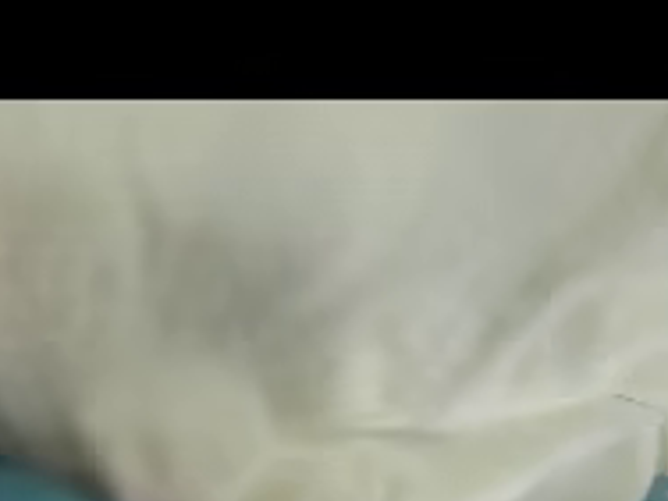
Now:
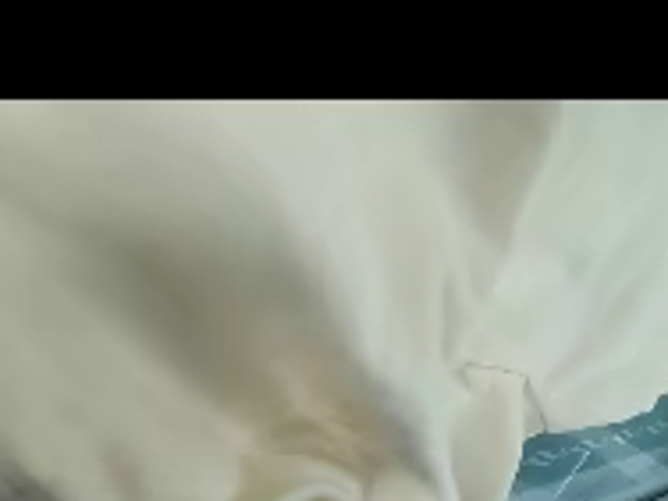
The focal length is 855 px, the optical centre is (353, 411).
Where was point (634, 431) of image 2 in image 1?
out of view
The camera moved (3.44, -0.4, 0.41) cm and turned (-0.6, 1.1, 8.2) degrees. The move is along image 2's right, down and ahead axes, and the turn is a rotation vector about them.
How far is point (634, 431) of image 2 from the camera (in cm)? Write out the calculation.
In image 1: out of view, so can't triangulate
Depth by eye: about 38.1 cm
